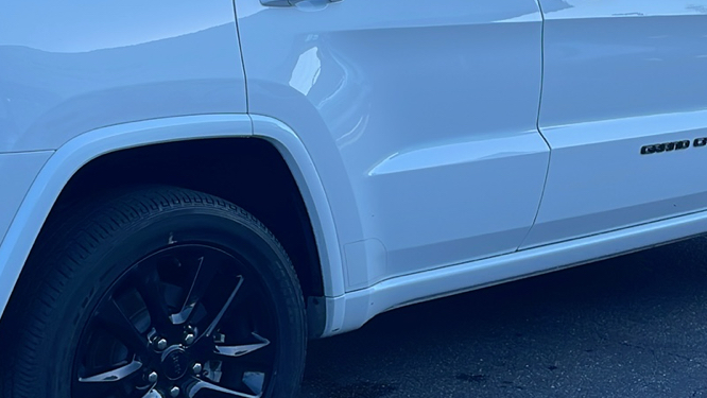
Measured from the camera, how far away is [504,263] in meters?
3.82

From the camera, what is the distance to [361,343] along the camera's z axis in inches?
175

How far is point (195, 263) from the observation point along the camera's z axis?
10.3 feet

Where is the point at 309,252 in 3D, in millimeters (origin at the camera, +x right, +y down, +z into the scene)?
(-113, 134, 3398)

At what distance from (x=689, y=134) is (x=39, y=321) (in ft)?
7.29

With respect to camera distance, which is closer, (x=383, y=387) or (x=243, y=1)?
(x=243, y=1)

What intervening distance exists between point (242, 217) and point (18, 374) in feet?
2.09

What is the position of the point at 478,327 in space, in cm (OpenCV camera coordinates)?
(42, 43, 461)

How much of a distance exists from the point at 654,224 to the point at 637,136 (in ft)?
1.14

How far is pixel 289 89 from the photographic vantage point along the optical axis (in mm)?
3132

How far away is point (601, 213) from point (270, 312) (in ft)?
4.02

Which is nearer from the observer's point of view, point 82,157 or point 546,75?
point 82,157

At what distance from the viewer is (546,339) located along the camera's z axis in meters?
4.50

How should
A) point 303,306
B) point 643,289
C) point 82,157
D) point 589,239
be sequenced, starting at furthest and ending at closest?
point 643,289, point 589,239, point 303,306, point 82,157

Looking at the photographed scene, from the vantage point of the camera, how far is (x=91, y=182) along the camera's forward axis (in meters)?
3.06

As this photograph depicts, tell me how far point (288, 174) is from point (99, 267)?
1.98ft

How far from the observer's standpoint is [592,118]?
3905 mm

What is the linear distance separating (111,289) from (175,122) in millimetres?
396

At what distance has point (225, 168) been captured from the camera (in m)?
3.35

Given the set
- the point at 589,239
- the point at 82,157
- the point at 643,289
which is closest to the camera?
the point at 82,157

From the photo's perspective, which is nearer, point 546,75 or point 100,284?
point 100,284

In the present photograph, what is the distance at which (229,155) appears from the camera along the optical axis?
129 inches

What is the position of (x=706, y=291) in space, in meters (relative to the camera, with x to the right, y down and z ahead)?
(1.29, 0.33, 5.05)
